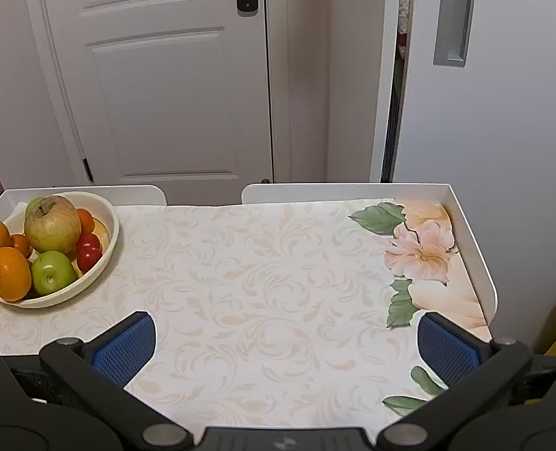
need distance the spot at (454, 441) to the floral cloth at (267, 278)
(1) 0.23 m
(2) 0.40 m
(2) 0.40 m

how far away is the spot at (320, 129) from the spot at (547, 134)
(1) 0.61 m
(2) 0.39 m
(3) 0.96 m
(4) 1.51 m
(3) 0.96 m

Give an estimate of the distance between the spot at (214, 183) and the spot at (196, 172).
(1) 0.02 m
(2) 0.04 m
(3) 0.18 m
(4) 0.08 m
(4) 0.08 m

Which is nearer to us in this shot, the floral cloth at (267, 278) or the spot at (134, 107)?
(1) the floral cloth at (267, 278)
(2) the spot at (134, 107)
(1) the floral cloth at (267, 278)

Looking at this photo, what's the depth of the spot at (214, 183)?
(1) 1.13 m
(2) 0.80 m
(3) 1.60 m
(3) 1.60 m

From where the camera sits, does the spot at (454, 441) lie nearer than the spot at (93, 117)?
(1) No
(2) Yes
(2) Yes

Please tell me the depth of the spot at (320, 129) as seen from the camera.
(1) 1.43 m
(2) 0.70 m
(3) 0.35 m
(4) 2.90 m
(1) 1.43 m

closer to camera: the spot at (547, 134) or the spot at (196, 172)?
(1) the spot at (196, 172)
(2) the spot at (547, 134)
(2) the spot at (547, 134)

